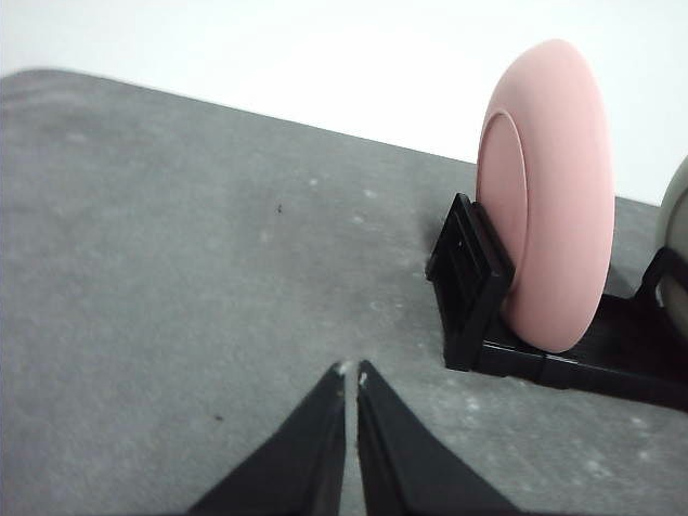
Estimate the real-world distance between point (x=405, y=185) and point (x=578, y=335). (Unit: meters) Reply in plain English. Straight-line distance, point (x=405, y=185) to point (x=578, y=335): 0.357 metres.
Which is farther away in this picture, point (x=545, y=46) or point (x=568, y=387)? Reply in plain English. Of point (x=545, y=46) and point (x=568, y=387), the one farther from the camera is point (x=568, y=387).
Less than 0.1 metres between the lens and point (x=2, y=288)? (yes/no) no
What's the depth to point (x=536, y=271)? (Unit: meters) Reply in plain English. Seen from the camera, point (x=536, y=271) lies at a depth of 0.269 metres.
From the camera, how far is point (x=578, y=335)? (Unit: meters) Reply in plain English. Seen from the camera, point (x=578, y=335) lies at a depth of 0.276 metres.
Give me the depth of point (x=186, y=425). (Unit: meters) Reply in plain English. The camera is separated from point (x=186, y=425) by 0.245 metres.
